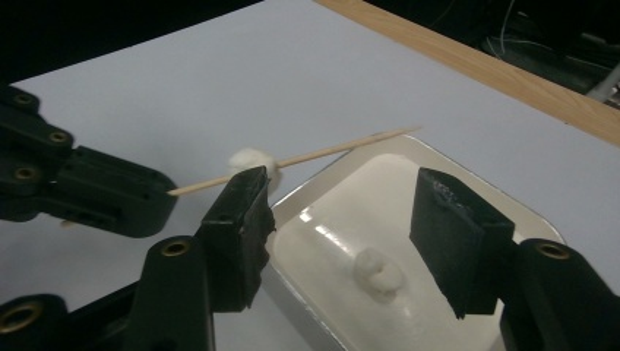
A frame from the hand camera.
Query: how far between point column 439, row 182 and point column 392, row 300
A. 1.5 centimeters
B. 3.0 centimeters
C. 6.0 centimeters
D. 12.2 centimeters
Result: D. 12.2 centimeters
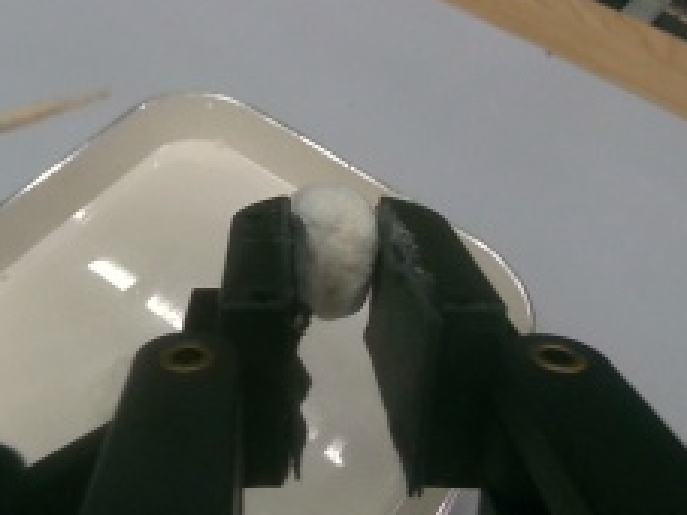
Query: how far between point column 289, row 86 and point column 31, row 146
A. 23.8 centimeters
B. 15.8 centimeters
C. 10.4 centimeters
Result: C. 10.4 centimeters
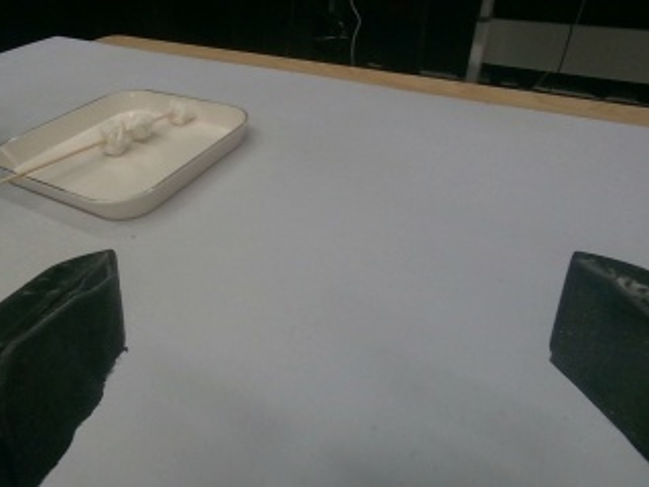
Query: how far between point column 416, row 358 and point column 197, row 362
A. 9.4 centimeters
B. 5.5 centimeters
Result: A. 9.4 centimeters
